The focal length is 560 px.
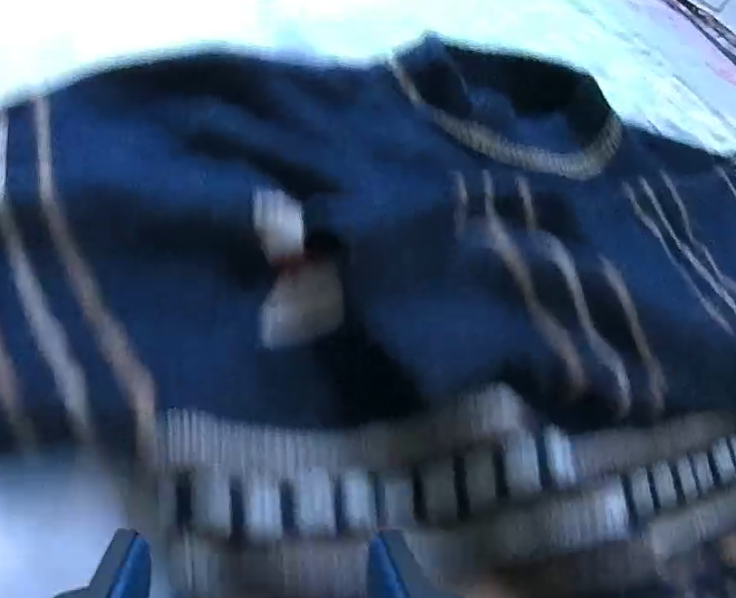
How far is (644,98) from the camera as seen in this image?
405mm

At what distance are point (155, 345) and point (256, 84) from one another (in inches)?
5.22

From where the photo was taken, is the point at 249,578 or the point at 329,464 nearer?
the point at 249,578

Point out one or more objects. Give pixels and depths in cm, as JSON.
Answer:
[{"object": "small navy knit sweater", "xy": [179, 292], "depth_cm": 14.8}]

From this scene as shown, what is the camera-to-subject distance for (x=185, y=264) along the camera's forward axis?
0.154 m

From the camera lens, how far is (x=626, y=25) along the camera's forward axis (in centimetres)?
57.6

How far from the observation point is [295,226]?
0.553ft

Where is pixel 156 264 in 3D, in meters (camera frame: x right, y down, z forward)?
(-0.061, -0.011, 0.152)

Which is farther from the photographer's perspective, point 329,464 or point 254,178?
point 254,178

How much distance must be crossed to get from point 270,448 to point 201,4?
0.958 ft

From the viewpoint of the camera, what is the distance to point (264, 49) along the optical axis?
0.273 m

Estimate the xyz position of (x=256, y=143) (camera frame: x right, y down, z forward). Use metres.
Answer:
(-0.039, -0.059, 0.196)

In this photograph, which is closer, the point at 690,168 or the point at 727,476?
the point at 727,476

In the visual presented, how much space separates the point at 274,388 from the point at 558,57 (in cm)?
38.0

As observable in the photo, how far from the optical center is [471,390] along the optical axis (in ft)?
0.462

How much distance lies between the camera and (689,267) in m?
0.235

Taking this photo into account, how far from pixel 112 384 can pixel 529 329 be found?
11.8 cm

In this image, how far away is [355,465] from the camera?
0.131 meters
